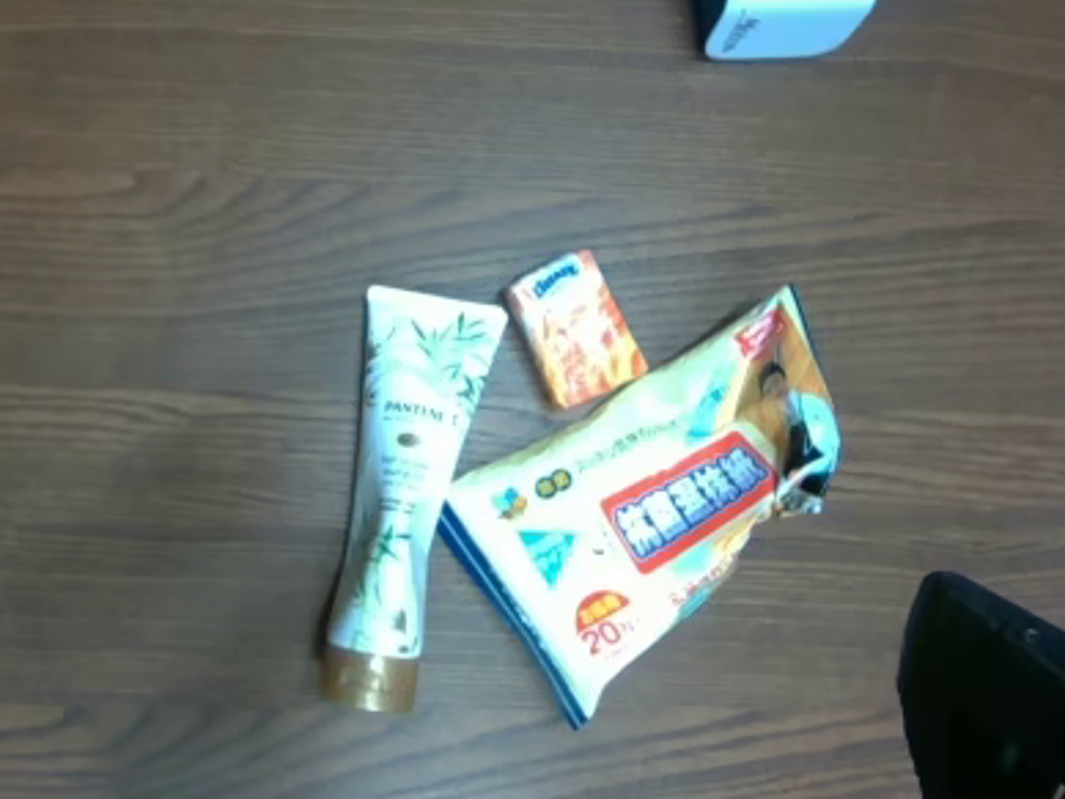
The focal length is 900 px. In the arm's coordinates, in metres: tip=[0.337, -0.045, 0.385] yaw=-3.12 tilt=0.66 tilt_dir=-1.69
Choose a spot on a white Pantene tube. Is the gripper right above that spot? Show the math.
White Pantene tube: at (429, 333)
Going straight down, the gripper lands at: (336, 511)
Offset right in the image ≈ 0.048 m
Offset up in the image ≈ 0.094 m
Image right, in the arm's axes = (cos(yaw), sin(yaw)) = (cos(-3.12), sin(-3.12)) = (-1.000, -0.022)
Image up, in the arm's axes = (-sin(yaw), cos(yaw)) = (0.022, -1.000)
Move = offset right · image right + offset up · image up = 0.048 · (-1.000, -0.022) + 0.094 · (0.022, -1.000) = (-0.046, -0.095) m
Goal = tip + move = (0.337, -0.045) + (-0.046, -0.095) = (0.291, -0.140) m
Distance to move = √((-0.046)² + (-0.095)²) = 0.106 m
Lined up (within 0.02 m)? 0.106 ≥ 0.02, so no
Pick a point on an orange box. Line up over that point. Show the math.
Orange box: at (564, 306)
Going straight down, the gripper lands at: (336, 511)
Offset right in the image ≈ 0.120 m
Offset up in the image ≈ 0.109 m
Image right, in the arm's axes = (cos(yaw), sin(yaw)) = (cos(-3.12), sin(-3.12)) = (-1.000, -0.022)
Image up, in the arm's axes = (-sin(yaw), cos(yaw)) = (0.022, -1.000)
Move = offset right · image right + offset up · image up = 0.120 · (-1.000, -0.022) + 0.109 · (0.022, -1.000) = (-0.118, -0.112) m
Goal = tip + move = (0.337, -0.045) + (-0.118, -0.112) = (0.219, -0.157) m
Distance to move = √((-0.118)² + (-0.112)²) = 0.163 m
Lined up before moving (within 0.02 m)? 0.163 ≥ 0.02, so no
